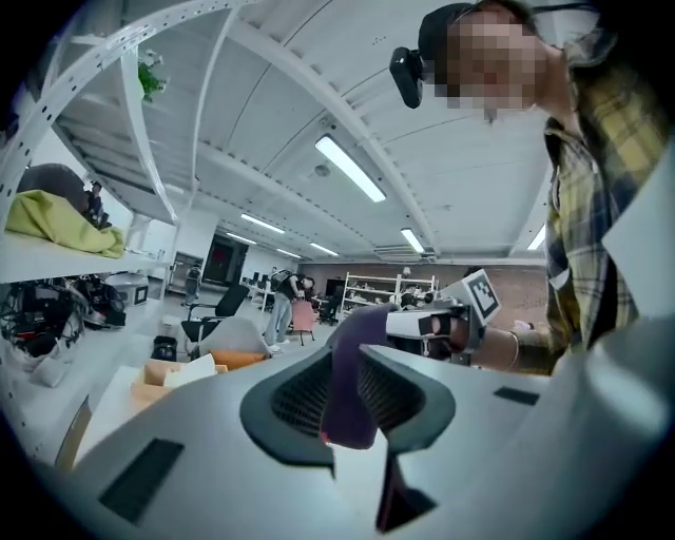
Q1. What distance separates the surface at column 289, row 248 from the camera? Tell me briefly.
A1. The surface at column 289, row 248 appears at a camera distance of 211.4in.

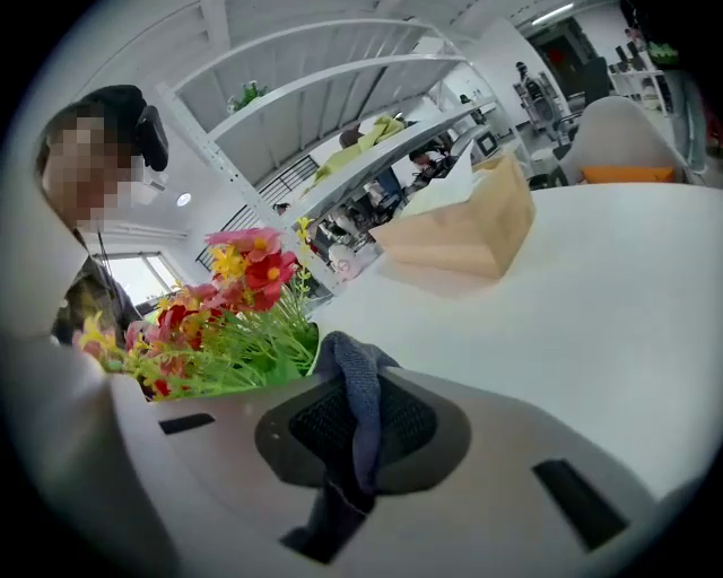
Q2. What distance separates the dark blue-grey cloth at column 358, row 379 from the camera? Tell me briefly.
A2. The dark blue-grey cloth at column 358, row 379 appears at a camera distance of 3.3in.

